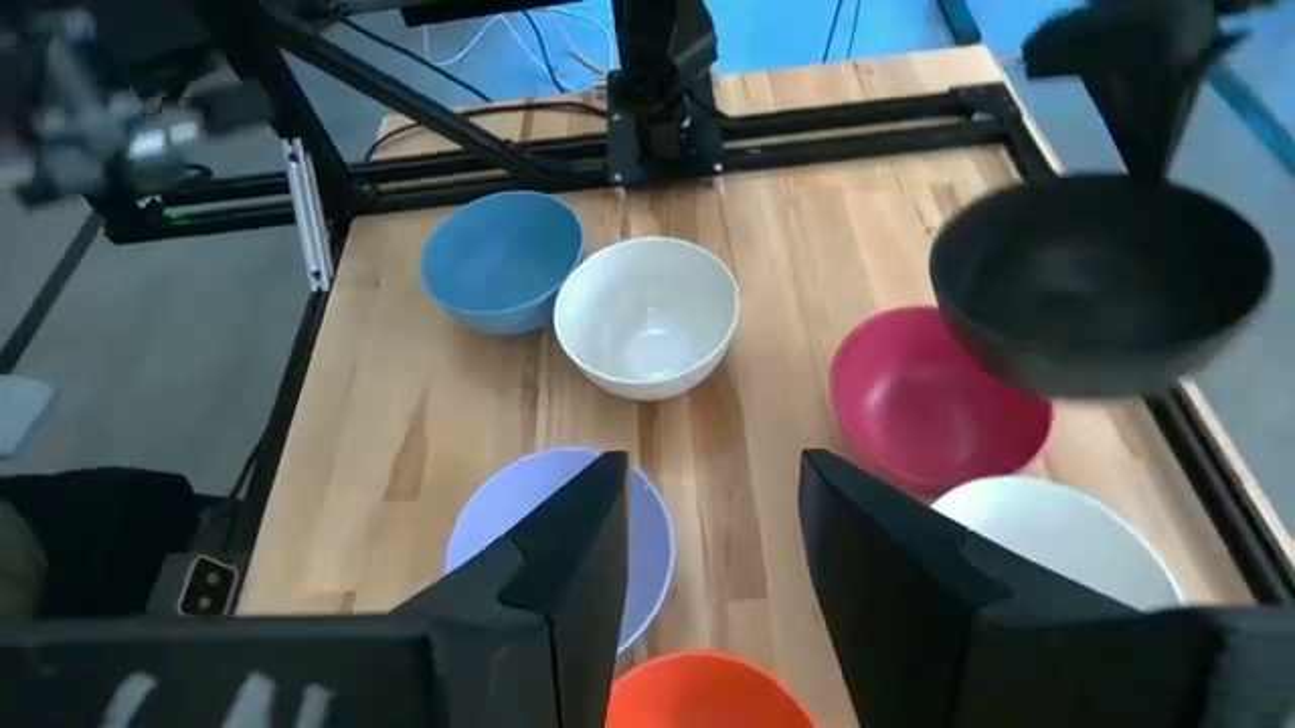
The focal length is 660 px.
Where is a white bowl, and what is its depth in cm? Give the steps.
Pixel: (644, 314)
Edge pixels: (588, 375), (710, 253)
Size in pixels = √((710 − 588)² + (375 − 253)²) = 173 px
Actual size ≈ 14.5 cm
Distance from the camera = focal length × actual size / size in pixels = 660 × 14.5 / 173 = 55.3 cm
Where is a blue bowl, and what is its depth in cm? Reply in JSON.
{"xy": [506, 249], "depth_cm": 64.2}
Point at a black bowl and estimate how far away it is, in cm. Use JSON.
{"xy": [1103, 269], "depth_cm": 37.1}
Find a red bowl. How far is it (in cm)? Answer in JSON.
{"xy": [941, 427], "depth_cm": 51.3}
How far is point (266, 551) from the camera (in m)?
0.520
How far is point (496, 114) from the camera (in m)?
0.822
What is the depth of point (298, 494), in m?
0.548
